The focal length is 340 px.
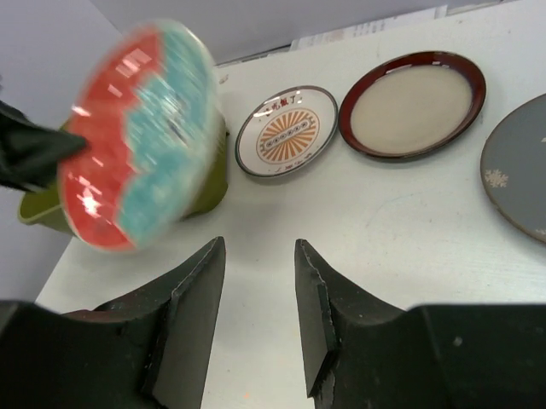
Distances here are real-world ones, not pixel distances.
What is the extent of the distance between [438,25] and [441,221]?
0.368 metres

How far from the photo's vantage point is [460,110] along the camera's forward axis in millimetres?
445

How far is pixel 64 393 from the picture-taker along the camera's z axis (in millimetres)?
41

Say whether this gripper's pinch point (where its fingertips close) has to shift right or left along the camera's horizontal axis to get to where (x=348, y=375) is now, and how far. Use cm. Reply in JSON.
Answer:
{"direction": "right", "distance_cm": 2.0}

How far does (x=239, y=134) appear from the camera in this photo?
0.633m

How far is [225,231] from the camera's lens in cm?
56.3

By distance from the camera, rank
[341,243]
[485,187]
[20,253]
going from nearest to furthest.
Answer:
[485,187] < [341,243] < [20,253]

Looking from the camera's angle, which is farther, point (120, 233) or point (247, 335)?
point (247, 335)

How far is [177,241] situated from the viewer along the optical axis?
0.609 metres

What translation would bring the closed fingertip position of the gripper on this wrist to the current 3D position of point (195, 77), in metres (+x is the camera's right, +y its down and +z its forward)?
(-0.056, -0.123, 0.120)

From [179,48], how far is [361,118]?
1.069ft

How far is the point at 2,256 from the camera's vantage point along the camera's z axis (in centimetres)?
72.2

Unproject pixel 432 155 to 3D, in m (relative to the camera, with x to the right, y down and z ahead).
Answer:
(0.213, -0.072, 0.444)

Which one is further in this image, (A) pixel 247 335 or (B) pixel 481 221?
(A) pixel 247 335

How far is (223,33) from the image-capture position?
31.93 inches

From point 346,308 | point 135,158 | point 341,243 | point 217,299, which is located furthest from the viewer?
point 341,243

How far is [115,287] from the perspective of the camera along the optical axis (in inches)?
24.90

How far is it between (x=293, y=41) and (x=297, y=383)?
0.701 metres

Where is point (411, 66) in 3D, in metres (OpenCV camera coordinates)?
(0.220, -0.227, 0.526)

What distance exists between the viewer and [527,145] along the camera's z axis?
37.9cm

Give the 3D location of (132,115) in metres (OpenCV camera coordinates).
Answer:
(-0.137, -0.092, 0.323)

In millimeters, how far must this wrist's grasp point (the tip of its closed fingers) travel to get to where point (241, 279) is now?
361

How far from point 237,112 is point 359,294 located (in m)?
0.676

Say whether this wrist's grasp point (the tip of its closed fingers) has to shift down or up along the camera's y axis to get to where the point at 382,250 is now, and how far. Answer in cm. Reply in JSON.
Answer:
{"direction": "down", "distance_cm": 3.4}

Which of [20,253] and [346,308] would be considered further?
[20,253]

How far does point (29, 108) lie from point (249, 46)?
0.526 m

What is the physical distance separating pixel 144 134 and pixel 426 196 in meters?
0.336
